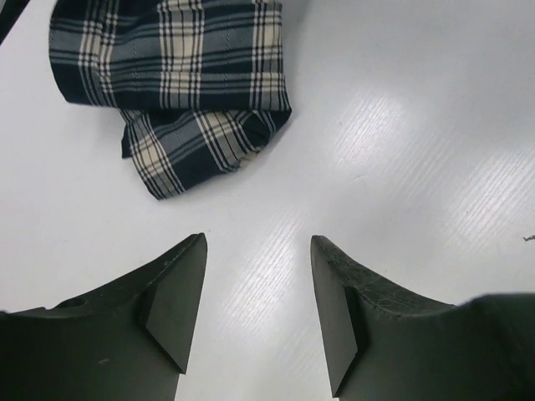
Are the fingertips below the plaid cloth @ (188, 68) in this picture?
Yes.
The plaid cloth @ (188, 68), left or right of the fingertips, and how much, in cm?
Left by 7.1 cm.
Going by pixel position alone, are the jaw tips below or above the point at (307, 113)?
Below.
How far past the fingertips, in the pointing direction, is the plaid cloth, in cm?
21.3 cm.
